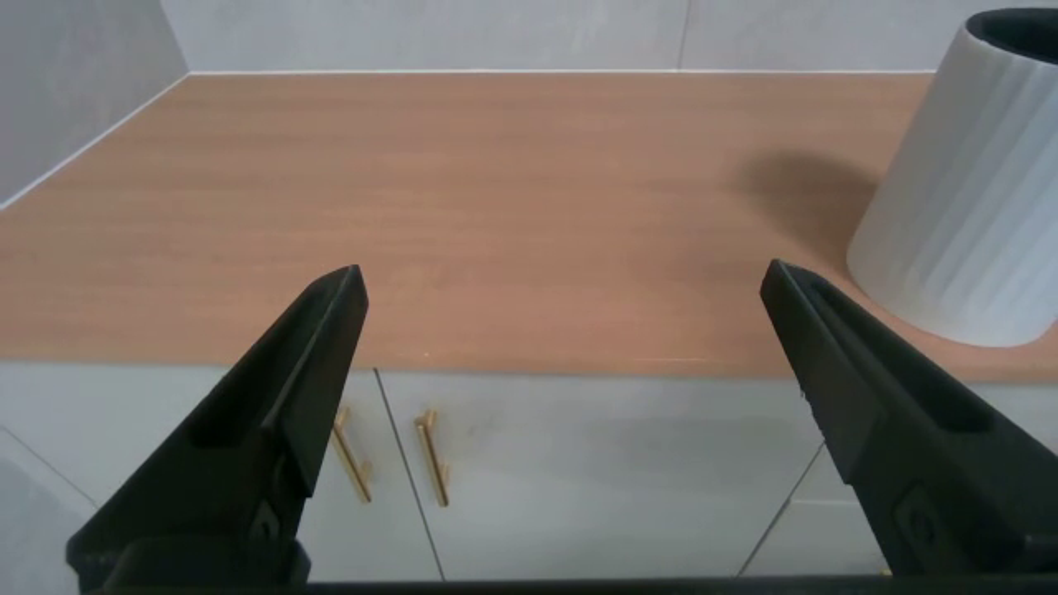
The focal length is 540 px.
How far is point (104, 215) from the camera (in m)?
0.56
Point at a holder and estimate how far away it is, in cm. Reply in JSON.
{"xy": [976, 182], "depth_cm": 35.6}
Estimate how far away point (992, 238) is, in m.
0.36
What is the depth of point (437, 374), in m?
0.42
